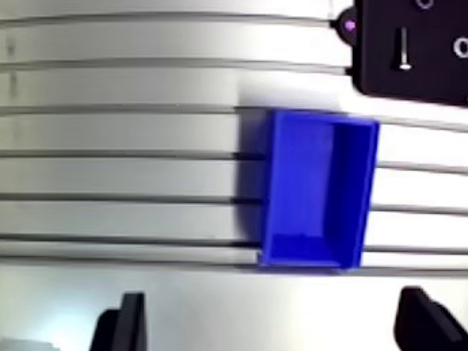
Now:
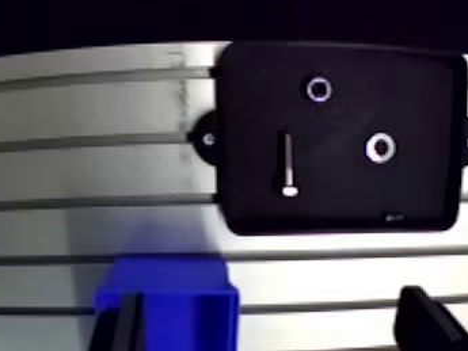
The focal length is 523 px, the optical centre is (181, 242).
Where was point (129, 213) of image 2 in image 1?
[285, 75]
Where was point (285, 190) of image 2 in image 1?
[402, 66]
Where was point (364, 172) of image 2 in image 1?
[452, 63]
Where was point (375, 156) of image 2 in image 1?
[459, 53]
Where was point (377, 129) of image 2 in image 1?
[462, 34]
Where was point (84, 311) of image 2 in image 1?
[237, 157]
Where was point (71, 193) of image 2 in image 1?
[241, 56]
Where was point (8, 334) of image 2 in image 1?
[166, 176]
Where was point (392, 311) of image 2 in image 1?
out of view
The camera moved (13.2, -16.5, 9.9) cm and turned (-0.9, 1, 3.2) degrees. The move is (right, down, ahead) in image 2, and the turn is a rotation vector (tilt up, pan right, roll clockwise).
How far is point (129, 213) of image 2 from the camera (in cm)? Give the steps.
Match in image 1: (285, 75)
Lens distortion: too large to triangulate
Depth by eye ~ 42.0 cm
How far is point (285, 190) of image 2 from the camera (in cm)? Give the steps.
Match in image 1: (402, 66)
Lens distortion: too large to triangulate
Depth by eye ~ 38.8 cm
